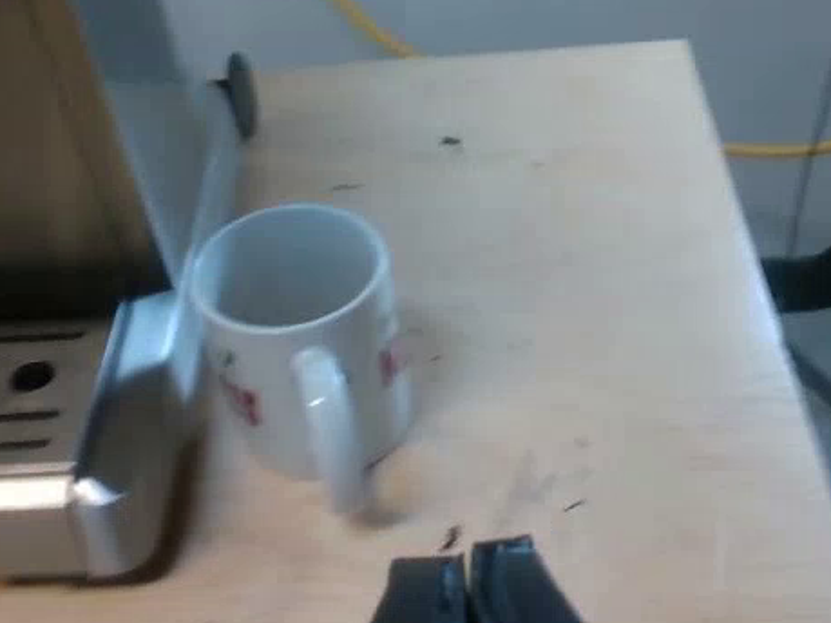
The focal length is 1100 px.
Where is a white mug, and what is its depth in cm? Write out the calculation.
Location: (292, 288)
Edges: (215, 376), (397, 345)
Size in pixels = sqrt((397 - 215)^2 + (376 - 345)^2) = 185 px
Actual size: about 7.8 cm
Distance from the camera = focal length * actual size / size in pixels = 1100 * 7.8 / 185 = 46.4 cm
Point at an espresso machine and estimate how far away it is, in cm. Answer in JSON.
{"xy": [46, 171], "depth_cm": 47.1}
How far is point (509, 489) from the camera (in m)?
0.488
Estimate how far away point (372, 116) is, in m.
0.707
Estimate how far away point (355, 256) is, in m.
0.482
